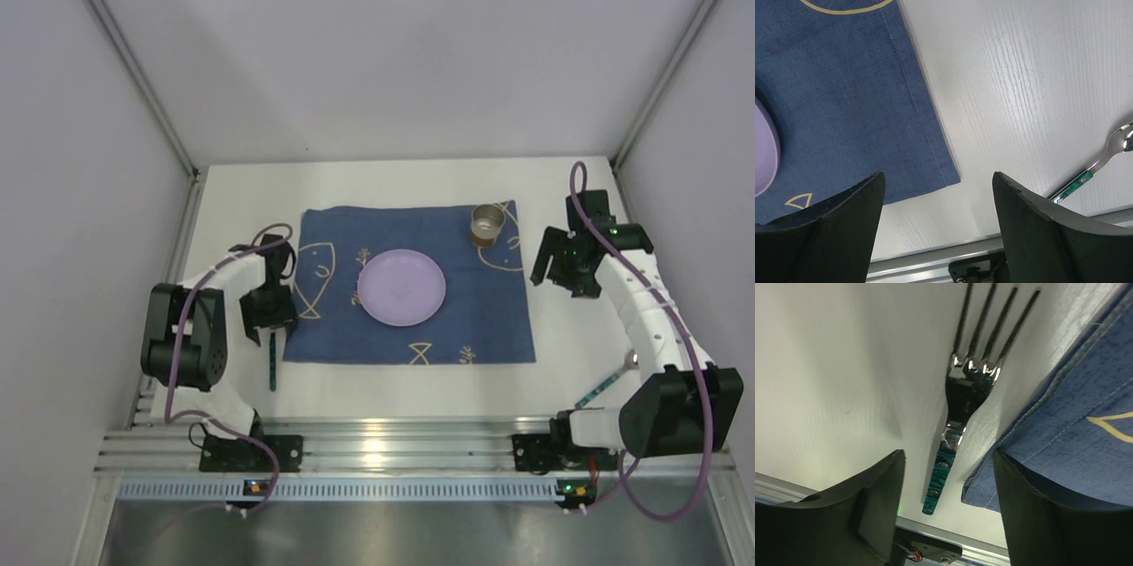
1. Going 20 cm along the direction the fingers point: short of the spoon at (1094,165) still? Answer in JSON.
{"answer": false}
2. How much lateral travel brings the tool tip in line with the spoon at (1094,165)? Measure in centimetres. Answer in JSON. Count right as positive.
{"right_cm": 19.6}
